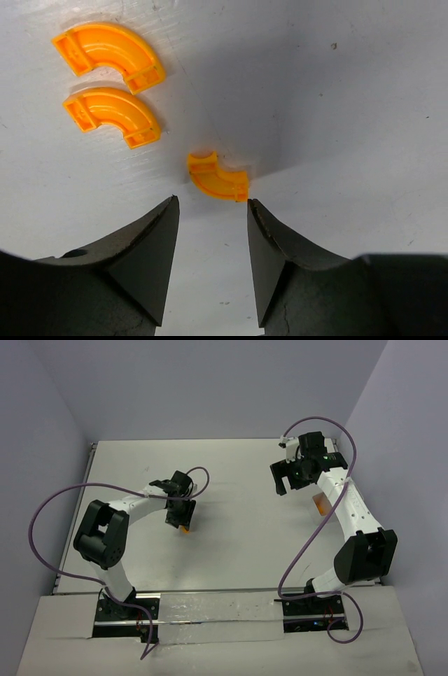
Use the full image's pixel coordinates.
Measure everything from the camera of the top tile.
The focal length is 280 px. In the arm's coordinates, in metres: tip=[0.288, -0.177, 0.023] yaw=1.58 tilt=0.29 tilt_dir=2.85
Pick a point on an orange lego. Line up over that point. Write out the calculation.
Orange lego: pixel (219, 178)
Going straight down, the gripper lands at: (211, 192)
Gap right in the picture ≈ 0.005 m
Gap up in the picture ≈ 0.007 m
Picture right, in the arm's axes = (cos(yaw), sin(yaw)) = (cos(1.58), sin(1.58)) = (-0.009, 1.000)
Picture up, in the arm's axes = (-sin(yaw), cos(yaw)) = (-1.000, -0.009)
Move = gap right * picture right + gap up * picture up = 0.005 * (-0.009, 1.000) + 0.007 * (-1.000, -0.009) = (-0.007, 0.005) m
Goal = tip + move = (0.288, -0.177) + (-0.007, 0.005) = (0.281, -0.172) m
Length of the move = sqrt((-0.007)^2 + 0.005^2) = 0.009 m
Lined up before moving (within 0.02 m)? 0.009 < 0.02, so yes
